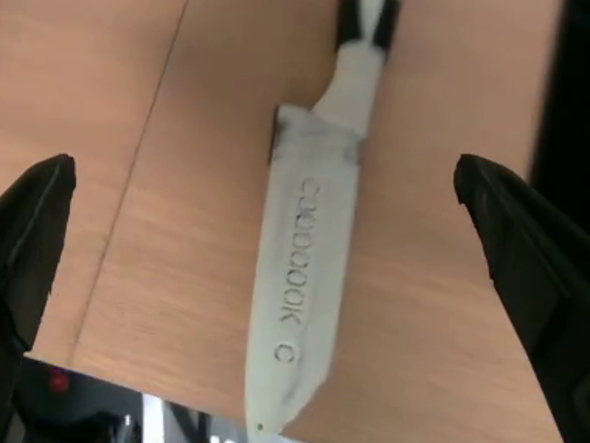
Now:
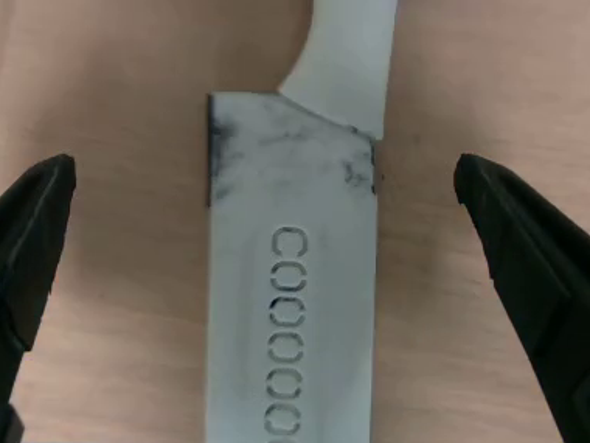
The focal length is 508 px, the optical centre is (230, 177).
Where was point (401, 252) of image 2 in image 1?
[370, 204]
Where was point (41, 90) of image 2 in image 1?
[182, 94]
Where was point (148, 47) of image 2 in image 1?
[243, 77]
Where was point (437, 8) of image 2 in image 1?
[405, 74]
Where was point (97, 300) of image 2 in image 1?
[201, 209]
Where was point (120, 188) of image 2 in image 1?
[220, 151]
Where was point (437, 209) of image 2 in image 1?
[393, 183]
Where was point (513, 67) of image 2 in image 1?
[444, 111]
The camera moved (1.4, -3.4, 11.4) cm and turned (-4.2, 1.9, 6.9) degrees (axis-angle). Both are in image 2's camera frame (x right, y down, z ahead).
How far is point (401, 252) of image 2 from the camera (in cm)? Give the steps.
Match in image 1: (370, 204)
Lens distortion: small
Corrected for the turn = (370, 204) rotated by (4.2, -1.9, -6.9) degrees = (352, 151)
Parallax in y = 151 - 252 = -101 px
Pixels from centre = 151 - 177 = -26 px
Depth = (focal length * move down - pixels from centre * move ahead) / parallax = (508 * (-3.4) - (-26) * 11.4) / (-101) = (-1727.2 - (-296.4)) / (-101) = -1430.8 / (-101) = 14.2 cm
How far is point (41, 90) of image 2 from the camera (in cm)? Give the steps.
Match in image 1: (182, 94)
Lens distortion: small
Corrected for the turn = (182, 94) rotated by (4.2, -1.9, -6.9) degrees = (152, 62)
Parallax in x = 152 - 41 = 111 px
Pixels from centre = 152 - 230 = -78 px
Depth = (focal length * move right - pixels from centre * move ahead) / parallax = (508 * 1.4 - (-78) * 11.4) / 111 = (711.2 - (-889.2)) / 111 = 1600.4 / 111 = 14.4 cm
